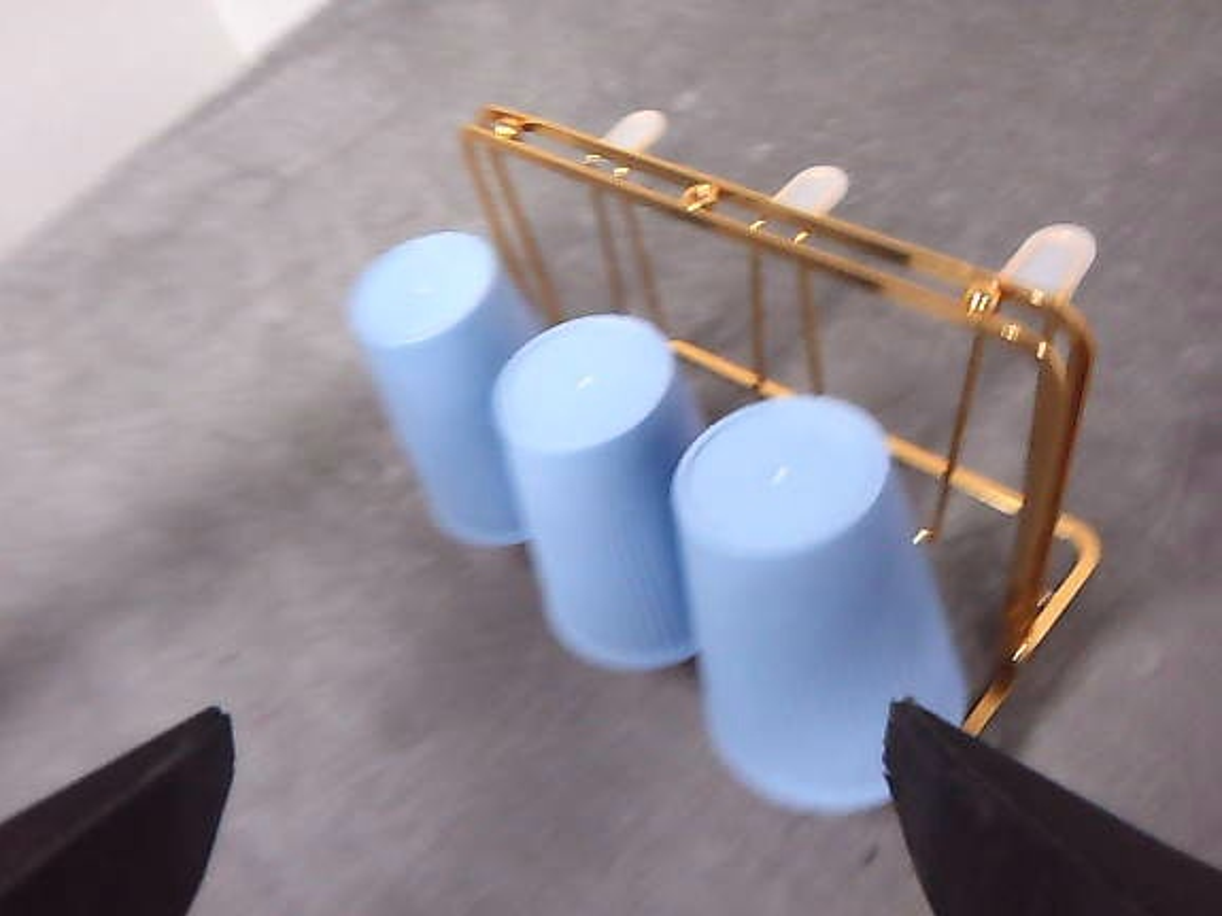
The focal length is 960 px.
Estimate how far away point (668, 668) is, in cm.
39.0
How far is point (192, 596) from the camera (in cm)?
49.3
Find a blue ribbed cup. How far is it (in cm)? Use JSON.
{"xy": [596, 413], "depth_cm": 28.1}
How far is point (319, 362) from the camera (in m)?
0.571
